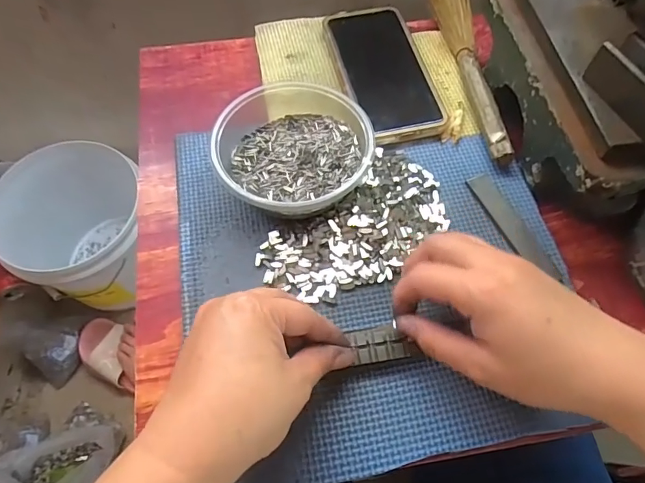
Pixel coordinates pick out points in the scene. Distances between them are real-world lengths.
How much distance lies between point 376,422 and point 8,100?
2.683 ft

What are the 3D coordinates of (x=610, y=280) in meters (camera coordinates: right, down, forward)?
(0.211, 0.029, 0.338)

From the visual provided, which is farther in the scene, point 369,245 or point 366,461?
point 369,245

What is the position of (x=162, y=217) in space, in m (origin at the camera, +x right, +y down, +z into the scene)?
(-0.127, -0.019, 0.364)

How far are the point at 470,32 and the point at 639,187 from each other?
224 millimetres

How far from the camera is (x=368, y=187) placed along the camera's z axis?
0.35 meters

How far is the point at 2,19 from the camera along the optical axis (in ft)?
2.10

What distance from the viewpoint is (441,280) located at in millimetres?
249

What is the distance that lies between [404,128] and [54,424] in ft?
2.97

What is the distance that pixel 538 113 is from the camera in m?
0.34

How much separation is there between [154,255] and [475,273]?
233 mm

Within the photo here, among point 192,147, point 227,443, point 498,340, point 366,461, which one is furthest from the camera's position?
point 192,147

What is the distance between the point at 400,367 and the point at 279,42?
32.4 cm

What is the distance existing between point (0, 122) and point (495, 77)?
0.84m

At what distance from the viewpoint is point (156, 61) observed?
0.45 meters

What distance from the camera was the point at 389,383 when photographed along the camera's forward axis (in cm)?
29.5

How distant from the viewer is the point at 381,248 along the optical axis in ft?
1.09

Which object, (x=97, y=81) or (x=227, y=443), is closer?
(x=227, y=443)

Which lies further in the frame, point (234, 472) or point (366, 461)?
point (366, 461)

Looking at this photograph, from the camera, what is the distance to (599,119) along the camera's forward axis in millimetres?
299

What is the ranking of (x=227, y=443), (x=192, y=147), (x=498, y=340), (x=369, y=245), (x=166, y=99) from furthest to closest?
1. (x=166, y=99)
2. (x=192, y=147)
3. (x=369, y=245)
4. (x=498, y=340)
5. (x=227, y=443)

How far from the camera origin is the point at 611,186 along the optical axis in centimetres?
29.5

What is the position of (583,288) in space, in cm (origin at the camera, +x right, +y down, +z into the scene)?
(19.1, 3.4, 33.6)
